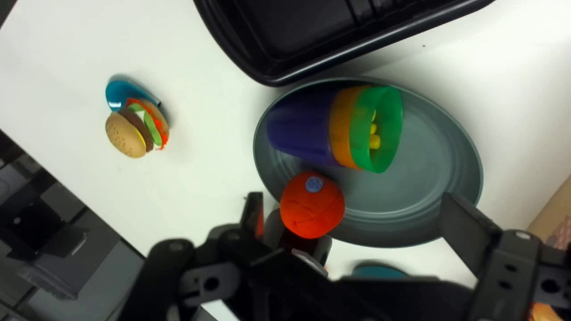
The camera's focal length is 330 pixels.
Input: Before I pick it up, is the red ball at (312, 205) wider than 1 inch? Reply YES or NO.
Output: YES
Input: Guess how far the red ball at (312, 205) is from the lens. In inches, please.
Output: 15.1 inches
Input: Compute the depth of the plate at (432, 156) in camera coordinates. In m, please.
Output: 0.345 metres
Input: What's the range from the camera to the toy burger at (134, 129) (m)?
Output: 0.428 metres
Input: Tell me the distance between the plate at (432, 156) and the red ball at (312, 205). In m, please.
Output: 0.142 metres
